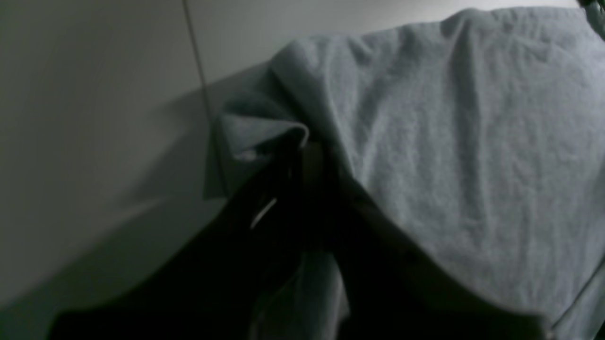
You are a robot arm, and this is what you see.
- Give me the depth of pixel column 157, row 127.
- Pixel column 157, row 127 sits about 11.3 cm away.
